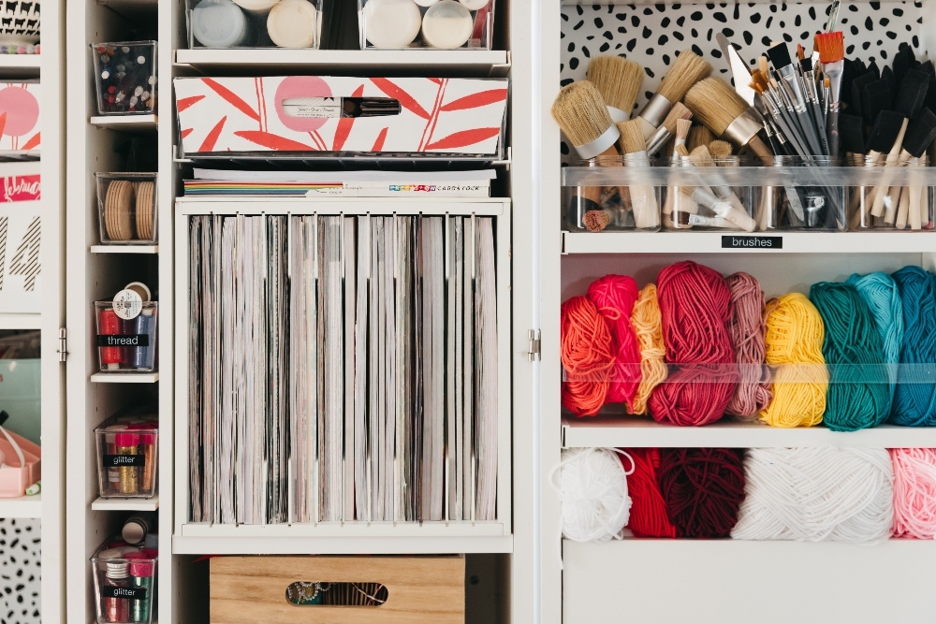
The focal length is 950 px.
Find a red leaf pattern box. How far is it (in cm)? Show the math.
Position in the image: (332, 132)
Edges: (178, 112), (504, 115)
Size in pixels = √((504 − 178)² + (115 − 112)²) = 326 px
Actual size ≈ 30.9 cm
Distance from the camera = focal length × actual size / size in pixels = 950 × 30.9 / 326 = 90.0 cm
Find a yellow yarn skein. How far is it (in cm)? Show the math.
Position in the image: (790, 353)
Edges: (793, 293), (797, 426)
Size in pixels = √((797 − 793)² + (426 − 293)²) = 133 px
Actual size ≈ 12.6 cm
Distance from the camera = focal length × actual size / size in pixels = 950 × 12.6 / 133 = 90.0 cm
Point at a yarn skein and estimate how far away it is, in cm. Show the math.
Position in the image: (694, 345)
Edges: (694, 263), (694, 424)
Size in pixels = 424 − 263 = 161 px
Actual size ≈ 15.3 cm
Distance from the camera = focal length × actual size / size in pixels = 950 × 15.3 / 161 = 90.3 cm
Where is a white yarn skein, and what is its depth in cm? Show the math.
Position in the image: (817, 495)
Edges: (744, 497), (892, 493)
Size in pixels = √((892 − 744)² + (497 − 493)²) = 148 px
Actual size ≈ 13.7 cm
Distance from the camera = focal length × actual size / size in pixels = 950 × 13.7 / 148 = 87.9 cm
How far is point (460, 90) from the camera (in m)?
0.892
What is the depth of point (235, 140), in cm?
89.8
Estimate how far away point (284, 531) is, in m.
0.911
